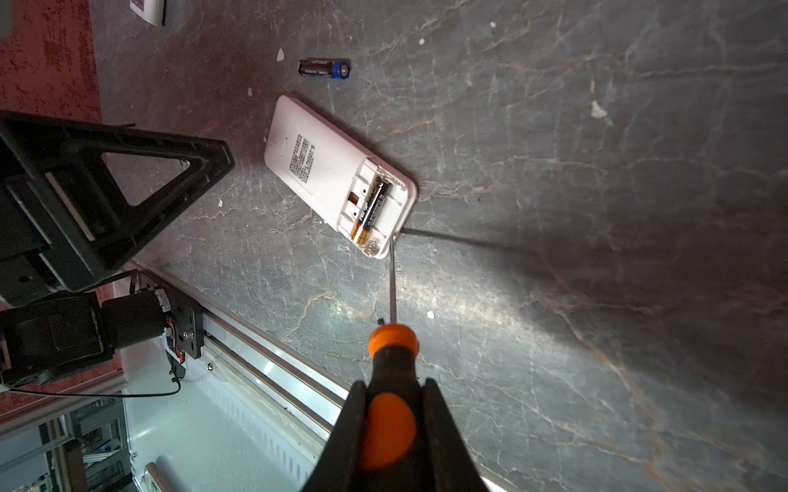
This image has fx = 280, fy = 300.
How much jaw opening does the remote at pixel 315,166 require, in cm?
Around 5.5 centimeters.
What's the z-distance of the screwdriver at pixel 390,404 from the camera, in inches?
Around 2.8 inches.
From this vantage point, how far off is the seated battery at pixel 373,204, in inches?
Around 6.9 inches.
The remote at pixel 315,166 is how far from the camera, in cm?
Around 18.8 centimeters.
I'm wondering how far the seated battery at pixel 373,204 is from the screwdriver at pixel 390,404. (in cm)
Around 11.9 centimeters.
